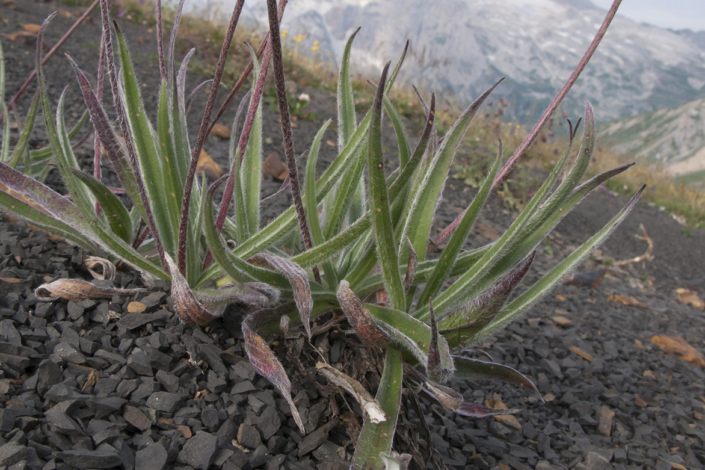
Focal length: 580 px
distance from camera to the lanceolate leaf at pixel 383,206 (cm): 19.2
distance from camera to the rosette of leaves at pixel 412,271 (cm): 20.8
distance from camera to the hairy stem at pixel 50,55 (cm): 30.0
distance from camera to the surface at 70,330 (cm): 22.2
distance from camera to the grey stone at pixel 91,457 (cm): 17.5
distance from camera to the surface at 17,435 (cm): 17.7
